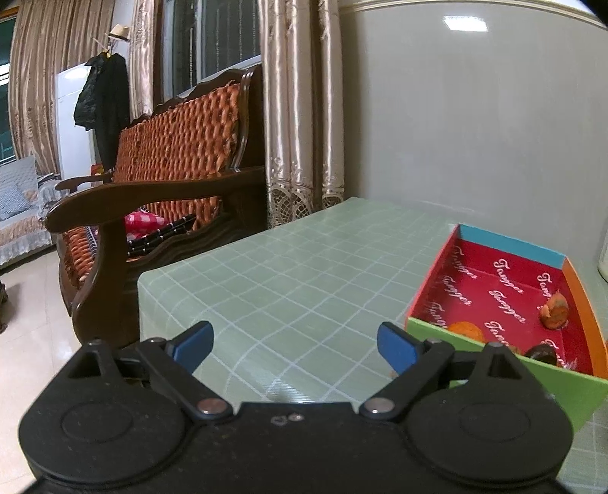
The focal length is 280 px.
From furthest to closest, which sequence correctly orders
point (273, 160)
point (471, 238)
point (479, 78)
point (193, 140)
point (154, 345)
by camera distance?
1. point (193, 140)
2. point (273, 160)
3. point (479, 78)
4. point (471, 238)
5. point (154, 345)

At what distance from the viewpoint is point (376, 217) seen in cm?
53.0

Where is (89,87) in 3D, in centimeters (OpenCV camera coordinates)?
(-158.2, -127.4, 140.3)

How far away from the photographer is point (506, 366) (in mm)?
73

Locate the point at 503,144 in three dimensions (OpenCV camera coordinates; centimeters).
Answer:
(41.7, -23.0, 43.2)

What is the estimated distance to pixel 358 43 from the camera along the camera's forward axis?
557mm

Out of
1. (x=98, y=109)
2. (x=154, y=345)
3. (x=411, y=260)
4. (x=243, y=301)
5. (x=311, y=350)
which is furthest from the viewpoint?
(x=98, y=109)

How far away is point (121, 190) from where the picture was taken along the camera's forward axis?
0.476 metres

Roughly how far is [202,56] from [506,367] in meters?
1.571

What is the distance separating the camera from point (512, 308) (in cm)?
24.2

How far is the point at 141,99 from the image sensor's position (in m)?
1.417

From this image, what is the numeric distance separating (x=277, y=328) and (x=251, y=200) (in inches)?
22.41

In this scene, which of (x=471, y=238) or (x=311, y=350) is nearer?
(x=311, y=350)

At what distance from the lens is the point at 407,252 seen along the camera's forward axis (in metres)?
0.384

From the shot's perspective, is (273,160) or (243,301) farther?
(273,160)

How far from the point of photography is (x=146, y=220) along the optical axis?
79.1 centimetres

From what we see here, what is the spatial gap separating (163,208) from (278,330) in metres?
0.891

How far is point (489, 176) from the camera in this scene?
478 millimetres

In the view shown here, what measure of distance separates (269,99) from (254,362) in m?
0.642

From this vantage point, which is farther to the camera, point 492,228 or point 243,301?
point 492,228

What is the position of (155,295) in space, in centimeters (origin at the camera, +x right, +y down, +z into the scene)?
(-16.6, 4.4, 29.8)

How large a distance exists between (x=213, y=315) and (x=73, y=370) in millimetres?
194

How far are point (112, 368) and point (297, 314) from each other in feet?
0.664
